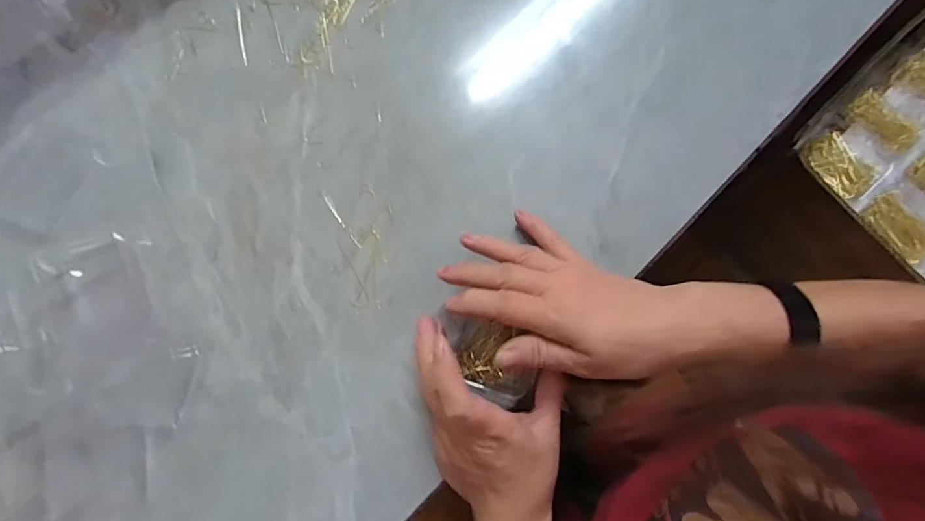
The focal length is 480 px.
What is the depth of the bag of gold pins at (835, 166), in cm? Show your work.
Edges: (813, 140), (868, 190)
True size ≈ 7.6 cm
Size in pixels = sqrt((868 - 813)^2 + (190 - 140)^2) = 74 px
Depth = focal length * true size / size in pixels = 480 * 7.6 / 74 = 49.3 cm
